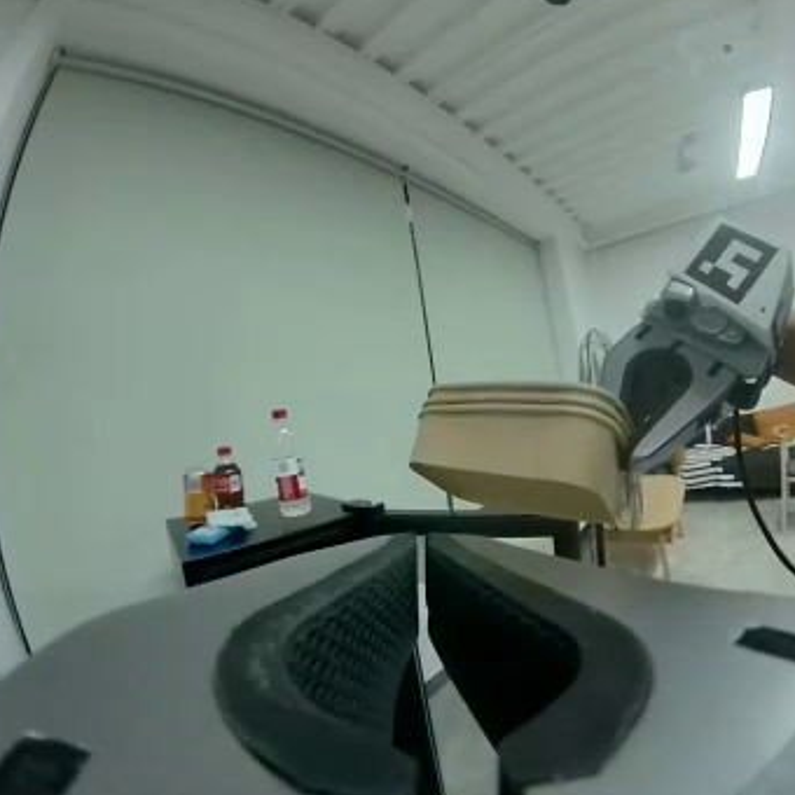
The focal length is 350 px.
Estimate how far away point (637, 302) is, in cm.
330.5
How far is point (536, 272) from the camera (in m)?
3.127
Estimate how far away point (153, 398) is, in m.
0.891
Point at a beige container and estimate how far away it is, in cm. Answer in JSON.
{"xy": [508, 447], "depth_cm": 22.0}
